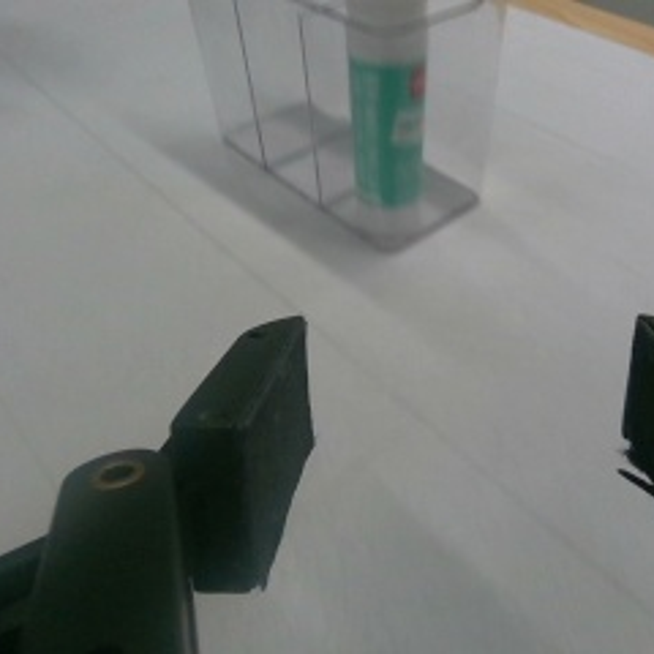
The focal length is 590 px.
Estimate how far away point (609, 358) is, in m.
0.206
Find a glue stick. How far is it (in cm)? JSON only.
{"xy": [385, 31], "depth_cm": 17.5}
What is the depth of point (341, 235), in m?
0.247
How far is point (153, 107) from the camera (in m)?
0.318
